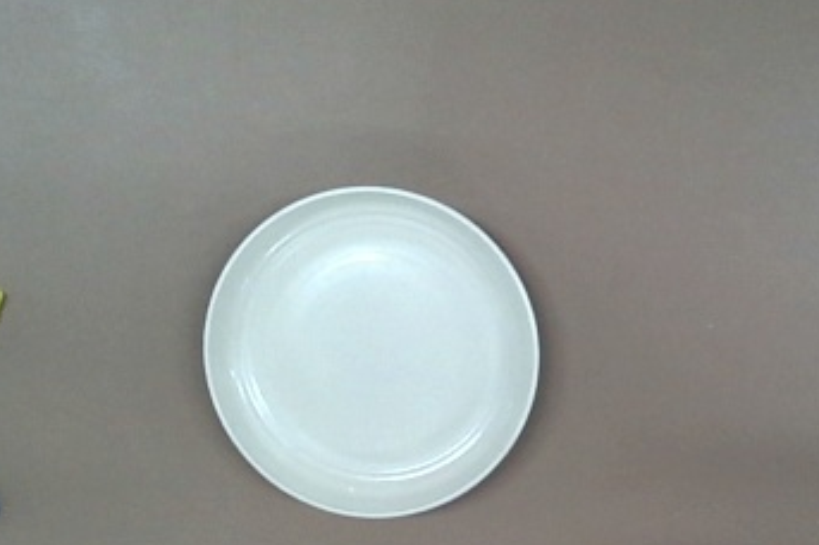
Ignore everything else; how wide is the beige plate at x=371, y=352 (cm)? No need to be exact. 20 cm
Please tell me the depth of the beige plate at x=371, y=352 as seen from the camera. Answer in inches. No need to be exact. 22 in
